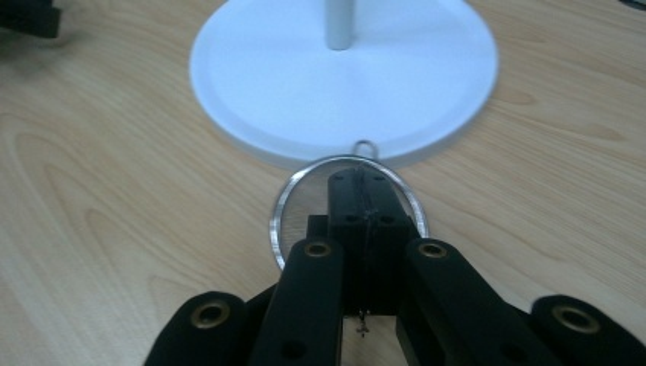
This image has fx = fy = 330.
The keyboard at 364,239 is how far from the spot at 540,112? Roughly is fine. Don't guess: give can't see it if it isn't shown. can't see it
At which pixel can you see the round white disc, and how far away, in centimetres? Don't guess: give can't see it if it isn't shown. 343,75, 21 cm
